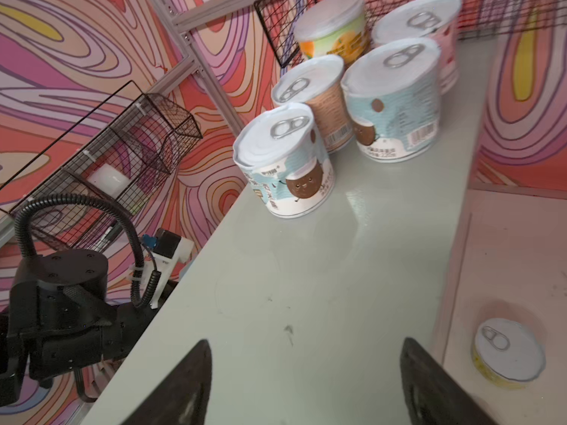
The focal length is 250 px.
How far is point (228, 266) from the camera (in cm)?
22.8
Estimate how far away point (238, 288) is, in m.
0.209
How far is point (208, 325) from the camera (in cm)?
19.9
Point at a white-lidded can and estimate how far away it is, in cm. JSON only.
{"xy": [279, 151], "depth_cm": 19.4}
